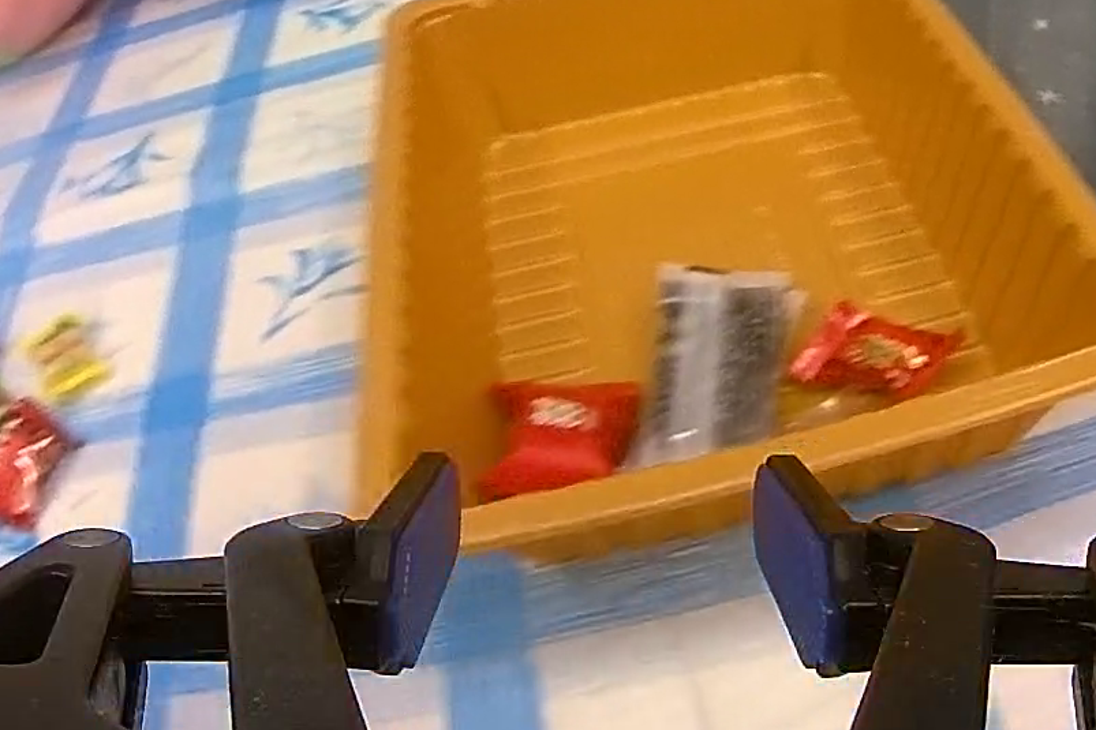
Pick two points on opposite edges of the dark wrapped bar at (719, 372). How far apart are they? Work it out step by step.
Physical size ≈ 3.9 cm
Edge pixels: (654, 362), (779, 382)
Apparent size = √((779 - 654)² + (382 - 362)²) = 127 px
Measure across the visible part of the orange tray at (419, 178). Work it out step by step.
Physical size ≈ 21.5 cm
Edge pixels: (362, 307), (1065, 157)
Apparent size = √((1065 - 362)² + (307 - 157)²) = 719 px
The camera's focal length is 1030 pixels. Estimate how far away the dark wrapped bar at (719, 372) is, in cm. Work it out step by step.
Depth = focal length · physical size / apparent size = 1030 · 3.9 / 127 = 31.6 cm
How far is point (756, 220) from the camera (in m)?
0.390
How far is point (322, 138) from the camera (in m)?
0.475
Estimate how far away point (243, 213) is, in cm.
44.7
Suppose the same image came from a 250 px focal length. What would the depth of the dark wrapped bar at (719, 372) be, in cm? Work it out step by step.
Depth = focal length · physical size / apparent size = 250 · 3.9 / 127 = 7.7 cm
